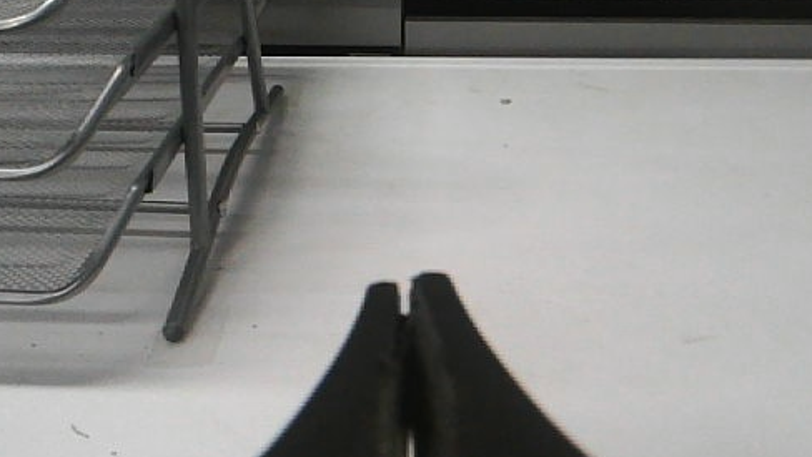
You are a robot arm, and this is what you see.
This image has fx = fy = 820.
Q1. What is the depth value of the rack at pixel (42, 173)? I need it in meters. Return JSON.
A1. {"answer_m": 0.328}

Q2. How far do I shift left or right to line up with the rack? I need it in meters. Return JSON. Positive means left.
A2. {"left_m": 0.147}

